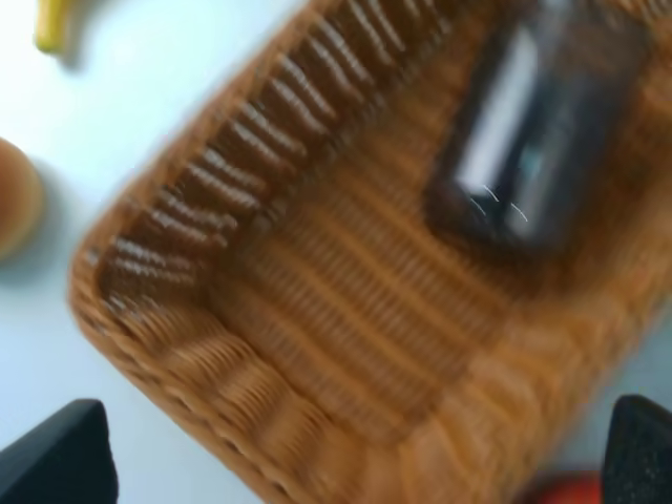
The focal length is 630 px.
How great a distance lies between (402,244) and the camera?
0.301 m

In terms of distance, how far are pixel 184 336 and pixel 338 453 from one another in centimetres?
7.9

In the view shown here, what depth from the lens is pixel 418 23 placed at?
0.989 feet

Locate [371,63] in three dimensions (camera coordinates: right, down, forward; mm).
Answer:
(18, -91, 299)

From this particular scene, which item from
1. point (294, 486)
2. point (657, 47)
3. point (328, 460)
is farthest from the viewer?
point (657, 47)

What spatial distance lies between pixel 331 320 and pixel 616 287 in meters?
0.124

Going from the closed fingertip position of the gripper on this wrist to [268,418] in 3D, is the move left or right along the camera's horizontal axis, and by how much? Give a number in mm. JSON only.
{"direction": "left", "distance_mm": 30}

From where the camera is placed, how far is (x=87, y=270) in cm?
22.9

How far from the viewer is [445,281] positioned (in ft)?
0.971

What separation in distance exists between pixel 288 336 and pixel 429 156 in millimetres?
110

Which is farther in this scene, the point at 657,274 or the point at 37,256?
the point at 37,256

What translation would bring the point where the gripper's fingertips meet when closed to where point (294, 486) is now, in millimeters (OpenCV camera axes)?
(-18, 47, 96)

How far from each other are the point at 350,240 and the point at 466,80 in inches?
3.79

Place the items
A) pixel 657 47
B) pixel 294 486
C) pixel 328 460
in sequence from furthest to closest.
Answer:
1. pixel 657 47
2. pixel 328 460
3. pixel 294 486

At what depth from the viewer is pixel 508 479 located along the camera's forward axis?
216 mm

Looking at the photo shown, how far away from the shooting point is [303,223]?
30.6 cm

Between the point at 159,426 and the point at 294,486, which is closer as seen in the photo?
the point at 294,486

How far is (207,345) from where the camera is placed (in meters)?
0.265

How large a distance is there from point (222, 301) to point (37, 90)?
5.96 inches

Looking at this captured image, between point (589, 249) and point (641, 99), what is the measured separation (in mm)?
74

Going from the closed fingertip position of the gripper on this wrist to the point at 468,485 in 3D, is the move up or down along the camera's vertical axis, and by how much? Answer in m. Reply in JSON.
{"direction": "down", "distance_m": 0.050}

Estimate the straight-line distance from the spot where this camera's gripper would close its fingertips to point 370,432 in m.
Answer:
0.179

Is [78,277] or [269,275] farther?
[269,275]

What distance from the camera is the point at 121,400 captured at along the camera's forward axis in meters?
0.314

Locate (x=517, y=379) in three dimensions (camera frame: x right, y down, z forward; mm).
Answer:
(72, 48, 249)

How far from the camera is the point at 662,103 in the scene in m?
0.289

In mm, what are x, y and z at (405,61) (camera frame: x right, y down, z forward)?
(35, -95, 309)
